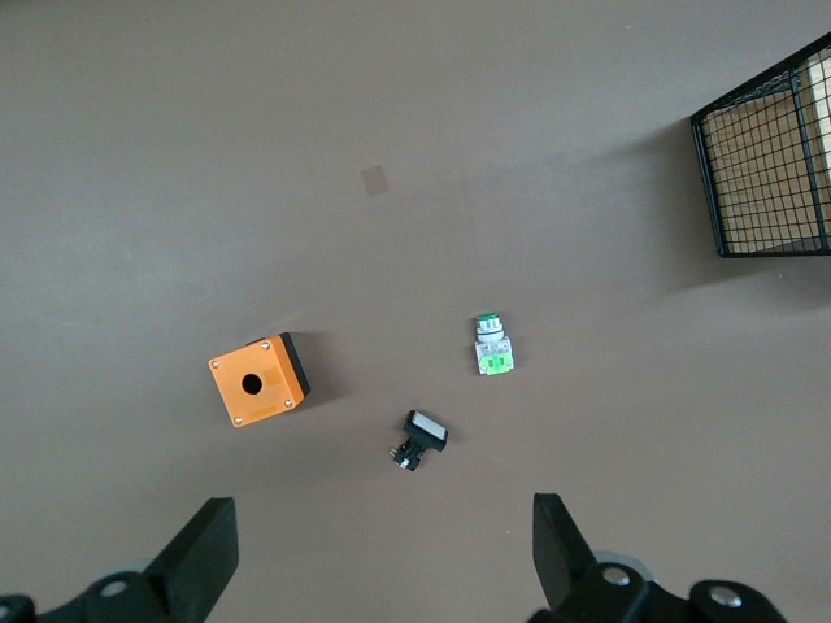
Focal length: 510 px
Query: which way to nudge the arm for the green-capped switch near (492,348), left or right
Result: Right
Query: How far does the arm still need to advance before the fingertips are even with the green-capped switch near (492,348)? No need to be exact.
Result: Around 376 mm
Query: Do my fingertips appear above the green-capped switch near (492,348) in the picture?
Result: No
